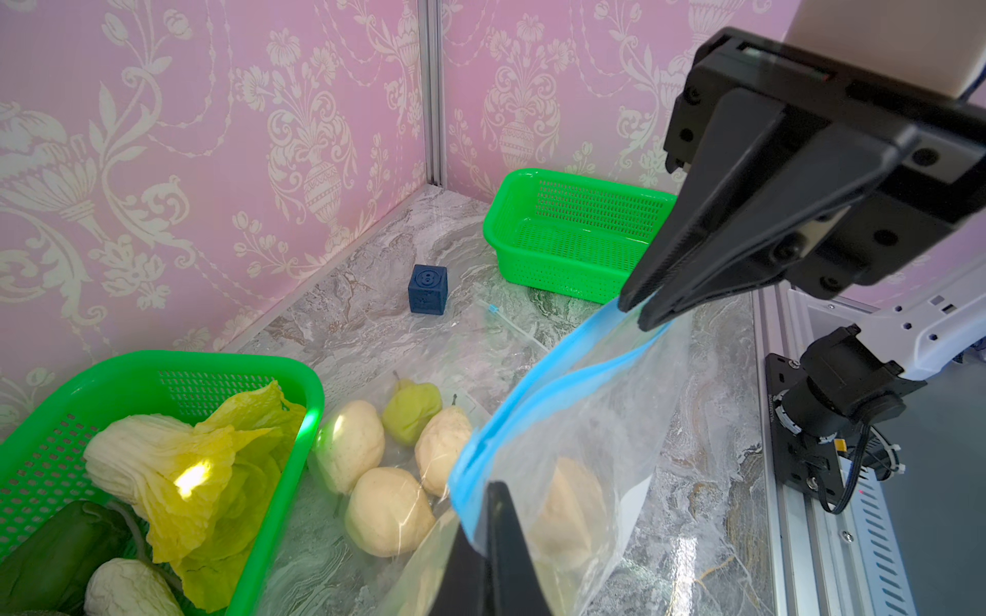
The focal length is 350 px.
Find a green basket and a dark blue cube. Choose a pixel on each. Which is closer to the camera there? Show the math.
Green basket: pixel (570, 229), depth ~ 73.4 cm
Dark blue cube: pixel (429, 276), depth ~ 55.1 cm
Compare the depths: 55.1 < 73.4
Answer: dark blue cube
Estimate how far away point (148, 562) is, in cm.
31.8
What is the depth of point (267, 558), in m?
0.268
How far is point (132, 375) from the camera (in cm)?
37.5
